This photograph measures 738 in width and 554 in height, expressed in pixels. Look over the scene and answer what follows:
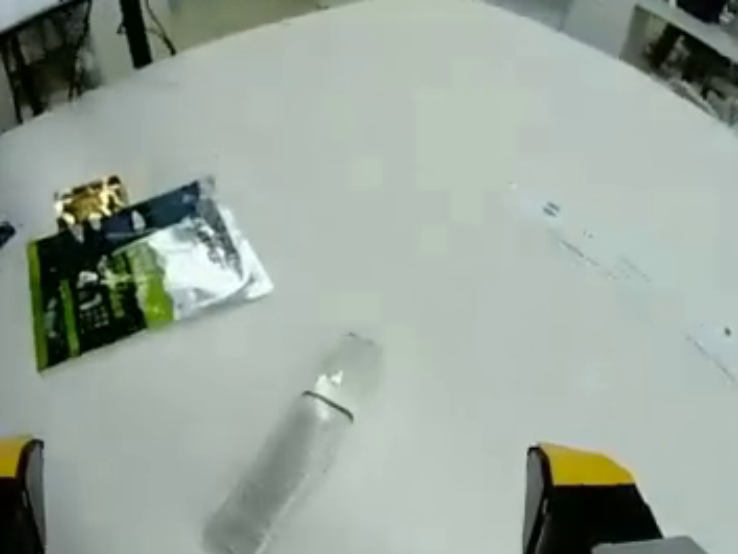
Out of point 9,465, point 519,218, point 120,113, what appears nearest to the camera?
point 9,465

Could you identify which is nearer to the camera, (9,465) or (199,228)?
(9,465)

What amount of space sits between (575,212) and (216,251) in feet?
0.983

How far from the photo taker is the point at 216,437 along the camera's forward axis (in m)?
0.208

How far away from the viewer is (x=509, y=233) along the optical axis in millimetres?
332

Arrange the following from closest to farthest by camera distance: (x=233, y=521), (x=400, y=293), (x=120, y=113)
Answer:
(x=233, y=521), (x=400, y=293), (x=120, y=113)

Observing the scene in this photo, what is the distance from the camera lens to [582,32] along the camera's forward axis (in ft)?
5.483

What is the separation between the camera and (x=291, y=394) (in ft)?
0.758

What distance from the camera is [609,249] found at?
0.335 meters

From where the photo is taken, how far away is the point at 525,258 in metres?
0.316

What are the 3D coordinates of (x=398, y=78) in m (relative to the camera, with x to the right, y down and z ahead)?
(0.042, -0.230, 0.483)

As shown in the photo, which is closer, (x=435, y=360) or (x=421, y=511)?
(x=421, y=511)

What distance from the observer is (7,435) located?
178 mm

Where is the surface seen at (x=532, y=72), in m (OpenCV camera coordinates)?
(0.245, -0.280, 0.553)

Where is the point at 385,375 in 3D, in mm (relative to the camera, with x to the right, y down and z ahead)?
(11, 55, 245)

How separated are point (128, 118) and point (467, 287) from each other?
367 mm

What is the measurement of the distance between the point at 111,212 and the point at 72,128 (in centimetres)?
17.4

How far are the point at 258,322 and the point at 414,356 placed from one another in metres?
0.094

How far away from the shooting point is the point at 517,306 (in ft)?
0.941

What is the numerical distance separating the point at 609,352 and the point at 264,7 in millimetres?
3225

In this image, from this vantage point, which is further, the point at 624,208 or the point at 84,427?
the point at 624,208

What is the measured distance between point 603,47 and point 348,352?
2.151 metres

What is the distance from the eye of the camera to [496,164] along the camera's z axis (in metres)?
0.390
